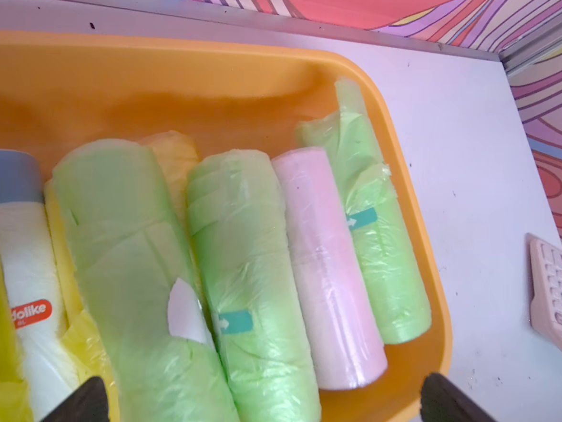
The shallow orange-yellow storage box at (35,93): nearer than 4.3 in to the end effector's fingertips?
nope

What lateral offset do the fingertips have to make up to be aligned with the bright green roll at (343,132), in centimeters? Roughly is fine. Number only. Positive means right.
6

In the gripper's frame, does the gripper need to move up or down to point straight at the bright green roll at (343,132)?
up

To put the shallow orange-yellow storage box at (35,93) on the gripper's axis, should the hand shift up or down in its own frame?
up

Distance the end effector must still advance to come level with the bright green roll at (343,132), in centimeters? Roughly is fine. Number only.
15

